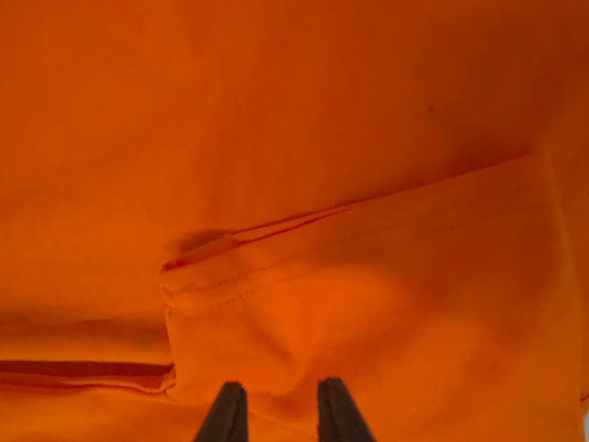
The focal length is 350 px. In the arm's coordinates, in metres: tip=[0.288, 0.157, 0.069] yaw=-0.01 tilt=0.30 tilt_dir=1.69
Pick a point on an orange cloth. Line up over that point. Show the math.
Orange cloth: at (190, 145)
Where the gripper would land: (286, 319)
Error right in the image ≈ -0.038 m
Error up in the image ≈ 0.065 m
Image right, in the arm's axes = (cos(yaw), sin(yaw)) = (cos(-0.01), sin(-0.01)) = (1.000, -0.010)
Image up, in the arm's axes = (-sin(yaw), cos(yaw)) = (0.010, 1.000)
Move = error right × image right + error up × image up = -0.038 × (1.000, -0.010) + 0.065 × (0.010, 1.000) = (-0.037, 0.065) m
Goal = tip + move = (0.288, 0.157) + (-0.037, 0.065) = (0.251, 0.222) m
Length of the move = √((-0.037)² + 0.065²) = 0.075 m
Lined up before moving (within 0.02 m)? 0.075 ≥ 0.02, so no
